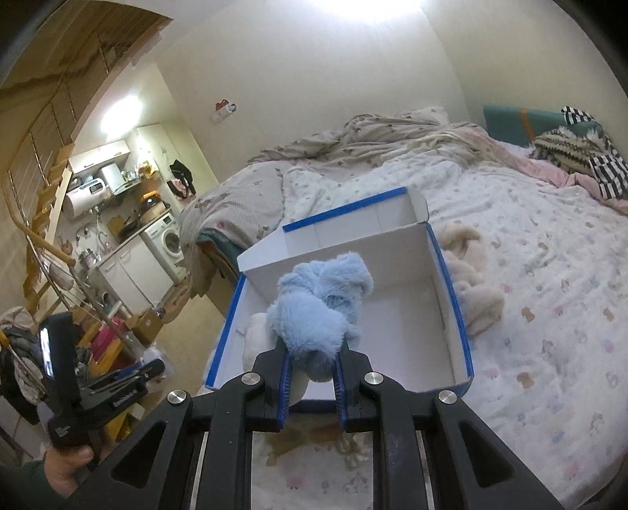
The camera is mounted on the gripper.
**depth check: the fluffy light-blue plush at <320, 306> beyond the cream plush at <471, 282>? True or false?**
false

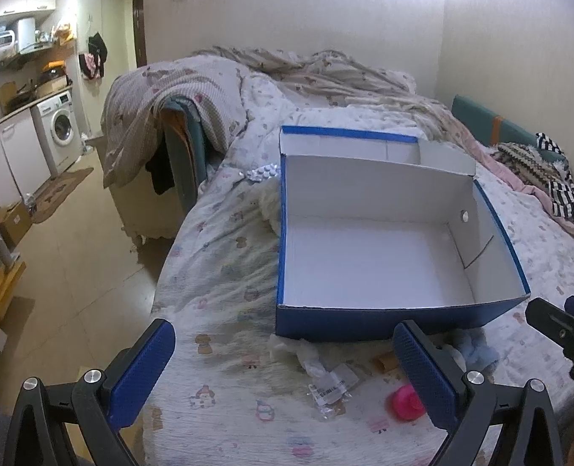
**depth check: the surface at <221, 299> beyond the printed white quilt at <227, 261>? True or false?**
false

